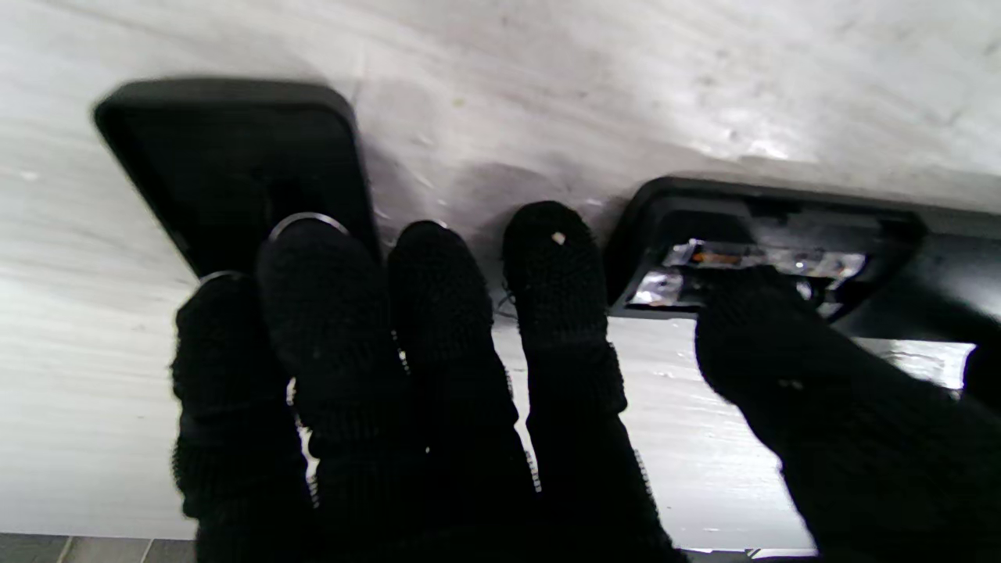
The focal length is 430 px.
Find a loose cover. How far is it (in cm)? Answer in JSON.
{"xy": [235, 156], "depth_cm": 6.3}
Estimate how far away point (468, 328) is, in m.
0.070
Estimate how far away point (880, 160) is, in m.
0.081
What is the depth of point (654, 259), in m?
0.082
